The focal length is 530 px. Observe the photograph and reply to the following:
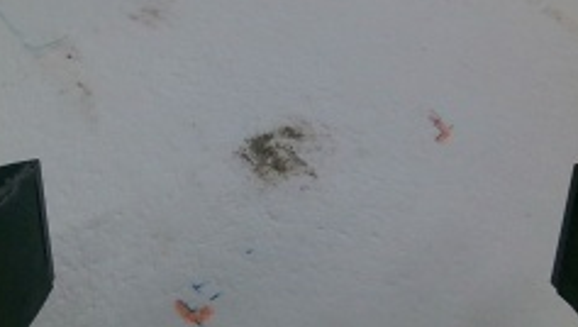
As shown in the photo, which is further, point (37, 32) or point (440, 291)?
point (37, 32)

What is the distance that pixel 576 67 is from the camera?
207 millimetres

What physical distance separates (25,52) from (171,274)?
9.3cm

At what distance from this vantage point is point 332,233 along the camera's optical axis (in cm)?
14.6

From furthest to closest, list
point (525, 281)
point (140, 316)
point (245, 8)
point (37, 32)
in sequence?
1. point (245, 8)
2. point (37, 32)
3. point (525, 281)
4. point (140, 316)

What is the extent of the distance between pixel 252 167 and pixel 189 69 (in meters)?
0.044

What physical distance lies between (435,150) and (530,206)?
3.2 centimetres

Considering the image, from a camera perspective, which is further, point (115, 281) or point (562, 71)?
point (562, 71)

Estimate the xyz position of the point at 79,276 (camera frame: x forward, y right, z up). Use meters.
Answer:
(0.126, -0.051, -0.028)

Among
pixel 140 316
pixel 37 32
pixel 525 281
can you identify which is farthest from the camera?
pixel 37 32

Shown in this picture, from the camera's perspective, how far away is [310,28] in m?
0.196

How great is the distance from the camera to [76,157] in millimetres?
146

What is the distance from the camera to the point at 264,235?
142 mm

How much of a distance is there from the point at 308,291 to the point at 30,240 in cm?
7.3

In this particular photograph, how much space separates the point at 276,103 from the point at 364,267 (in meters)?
0.060

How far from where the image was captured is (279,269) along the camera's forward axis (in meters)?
0.137

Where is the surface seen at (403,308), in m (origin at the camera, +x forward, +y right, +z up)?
(0.137, 0.029, -0.037)

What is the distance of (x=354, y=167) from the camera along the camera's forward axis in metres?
0.161

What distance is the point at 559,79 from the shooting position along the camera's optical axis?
20.2cm

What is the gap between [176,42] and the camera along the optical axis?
180mm

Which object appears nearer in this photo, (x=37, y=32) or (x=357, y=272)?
(x=357, y=272)

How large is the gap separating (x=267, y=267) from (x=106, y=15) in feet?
0.360

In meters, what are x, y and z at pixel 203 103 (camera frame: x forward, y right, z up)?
(0.166, -0.027, 0.019)
